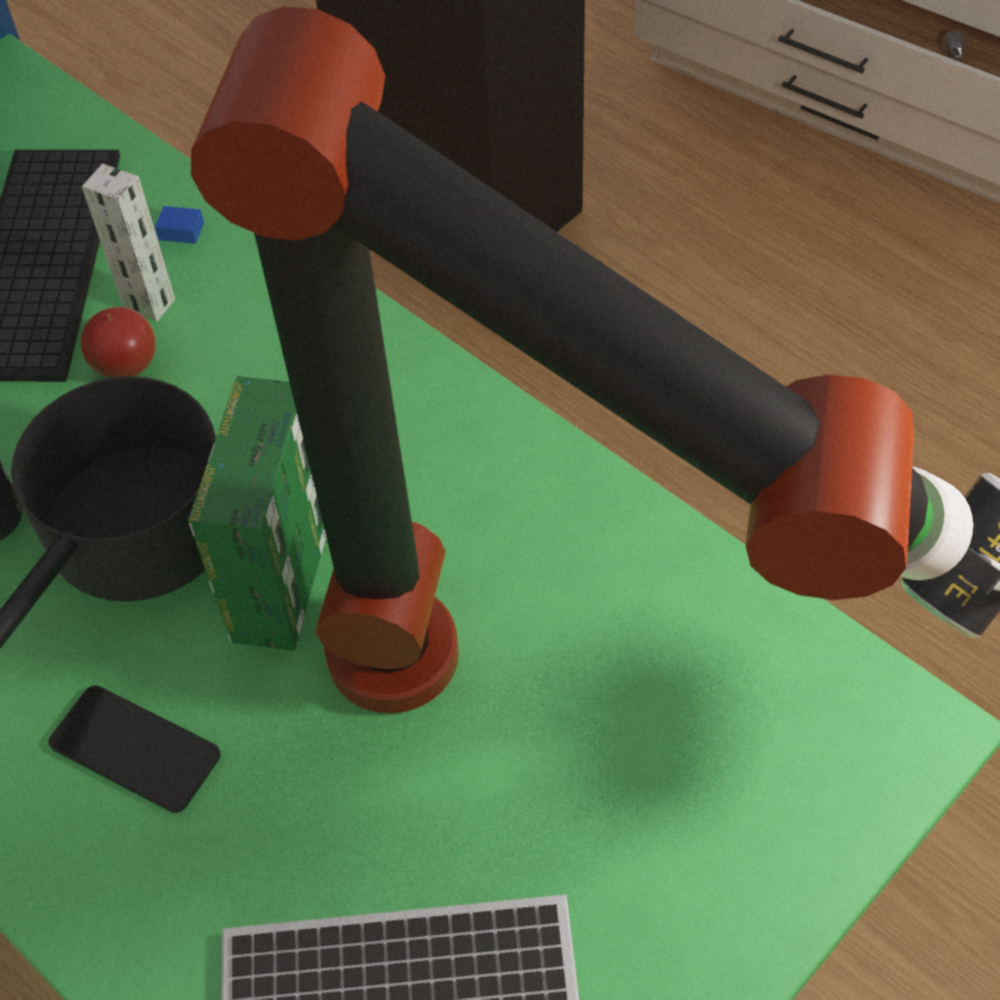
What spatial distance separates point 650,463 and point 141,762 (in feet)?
4.76

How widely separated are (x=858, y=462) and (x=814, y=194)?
2.28 metres

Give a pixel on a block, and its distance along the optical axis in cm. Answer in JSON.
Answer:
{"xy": [179, 224], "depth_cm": 186.5}

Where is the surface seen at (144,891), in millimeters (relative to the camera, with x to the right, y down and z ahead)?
(-317, 349, 1424)

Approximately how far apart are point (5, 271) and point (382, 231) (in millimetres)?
1004

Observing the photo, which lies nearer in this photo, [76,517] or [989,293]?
[76,517]

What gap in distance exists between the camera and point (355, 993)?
53.06 inches

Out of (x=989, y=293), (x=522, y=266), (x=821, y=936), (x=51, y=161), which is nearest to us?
(x=522, y=266)

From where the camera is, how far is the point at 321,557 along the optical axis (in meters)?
1.62

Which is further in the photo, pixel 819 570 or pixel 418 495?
pixel 418 495

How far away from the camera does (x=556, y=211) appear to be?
9.993 ft

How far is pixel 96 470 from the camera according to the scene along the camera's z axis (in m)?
1.69

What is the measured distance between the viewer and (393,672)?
1.50 meters

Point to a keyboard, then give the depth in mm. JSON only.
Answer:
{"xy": [45, 259], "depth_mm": 1849}

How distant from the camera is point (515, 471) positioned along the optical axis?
167.4cm

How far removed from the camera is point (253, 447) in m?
1.43

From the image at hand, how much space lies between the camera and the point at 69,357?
177.2cm

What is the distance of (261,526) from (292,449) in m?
0.10

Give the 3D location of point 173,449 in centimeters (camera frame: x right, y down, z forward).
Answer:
(-34.8, -5.4, 170.1)
